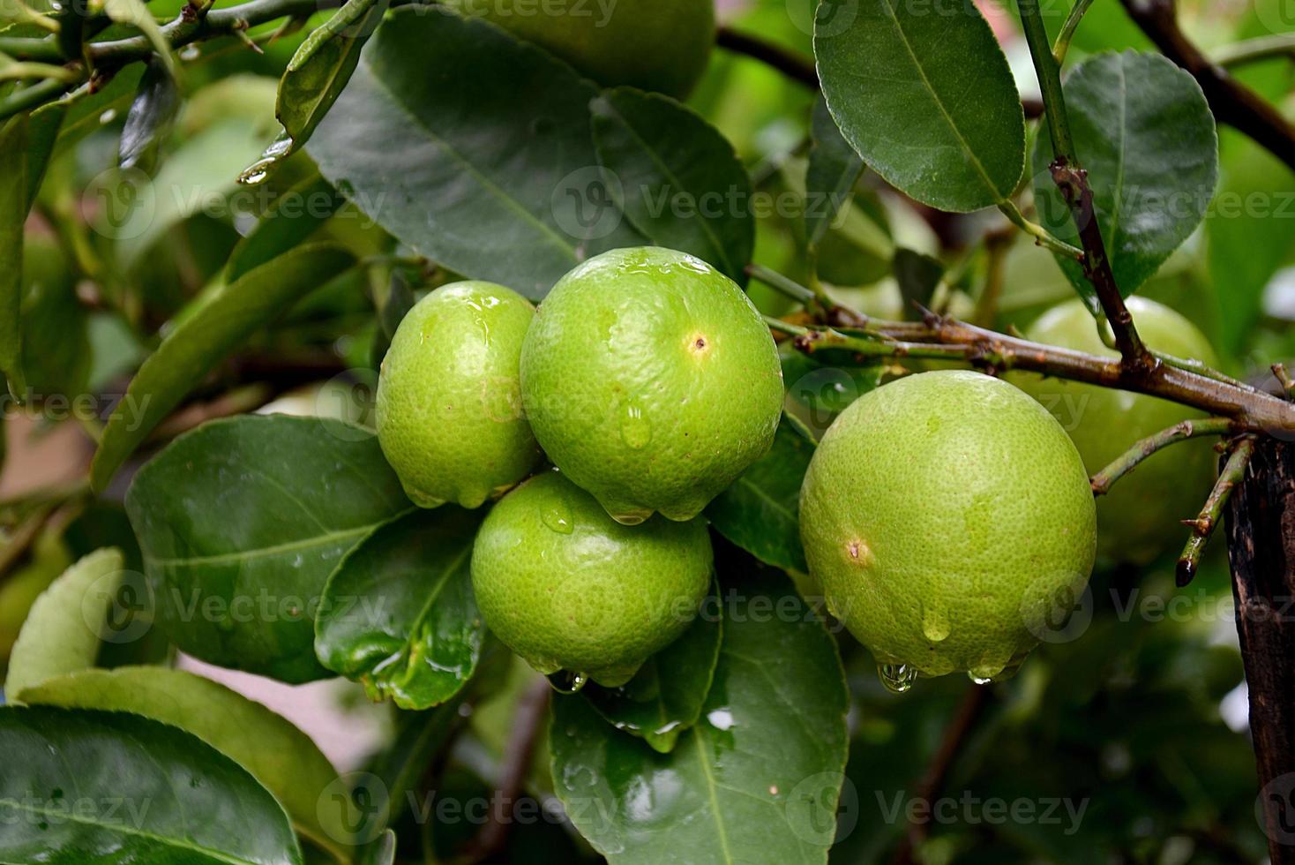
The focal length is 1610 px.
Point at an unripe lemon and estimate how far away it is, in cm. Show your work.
Position in the image: (948, 523)
Edge pixels: (915, 376), (984, 679)
Size in the image = sqrt((984 - 915)^2 + (679 - 376)^2) = 311 px
Physical size: about 5.2 cm
Distance from the camera = focal length * physical size / size in the image = 1610 * 5.2 / 311 = 26.9 cm
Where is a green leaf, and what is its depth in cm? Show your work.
Position in the image: (255, 532)
Edge pixels: (180, 646), (333, 421)
Size in the image = sqrt((333 - 180)^2 + (646 - 421)^2) = 272 px
Physical size: about 5.5 cm
Distance from the camera = focal length * physical size / size in the image = 1610 * 5.5 / 272 = 32.6 cm
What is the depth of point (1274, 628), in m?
0.268
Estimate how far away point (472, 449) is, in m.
0.278
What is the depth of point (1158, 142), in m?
0.310
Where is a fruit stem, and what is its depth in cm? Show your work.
Position in the image: (1212, 510)
Edge pixels: (1178, 584), (1250, 435)
Size in the image = sqrt((1250 - 1178)^2 + (584 - 435)^2) = 165 px
Physical size: about 2.7 cm
Distance from the camera = focal length * physical size / size in the image = 1610 * 2.7 / 165 = 26.3 cm
